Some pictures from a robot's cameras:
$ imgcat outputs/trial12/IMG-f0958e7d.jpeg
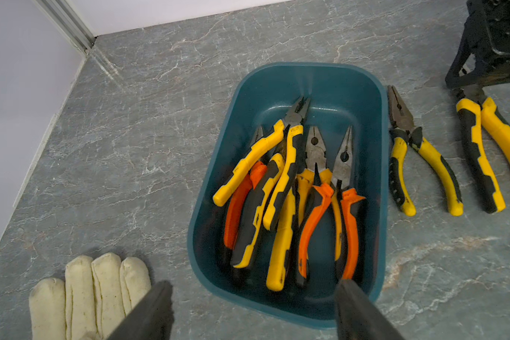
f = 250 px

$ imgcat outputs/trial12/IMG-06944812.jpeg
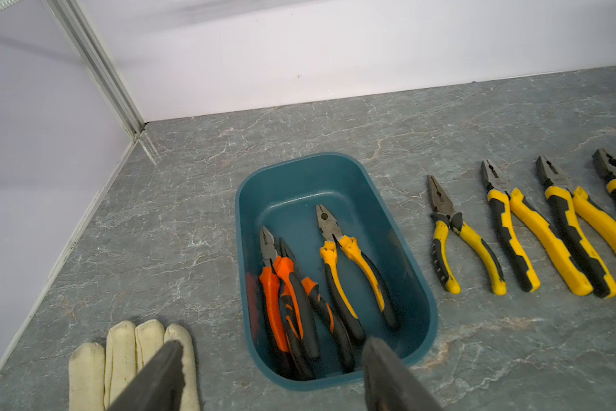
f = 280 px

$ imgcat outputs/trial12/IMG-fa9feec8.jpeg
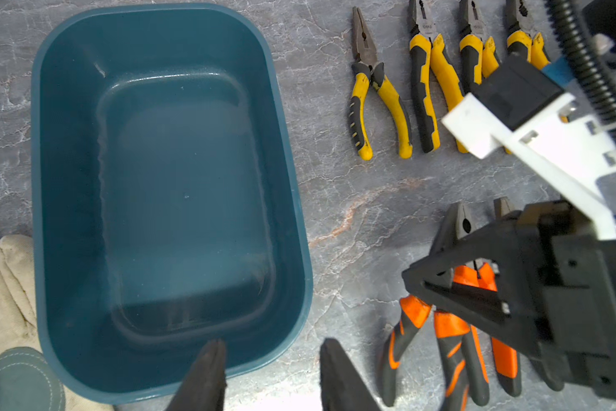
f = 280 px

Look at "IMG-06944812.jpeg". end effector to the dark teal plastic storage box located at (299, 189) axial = 0.304 meters
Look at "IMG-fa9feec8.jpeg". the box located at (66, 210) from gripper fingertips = 0.175 meters
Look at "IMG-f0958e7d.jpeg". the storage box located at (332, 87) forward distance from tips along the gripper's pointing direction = 0.249 meters
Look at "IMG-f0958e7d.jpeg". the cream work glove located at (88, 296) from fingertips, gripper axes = 0.174 meters left, 0.166 meters down and 0.115 meters forward
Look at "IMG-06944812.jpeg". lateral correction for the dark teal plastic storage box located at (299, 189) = right
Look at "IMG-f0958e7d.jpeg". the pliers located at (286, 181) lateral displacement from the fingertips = 0.039 meters right
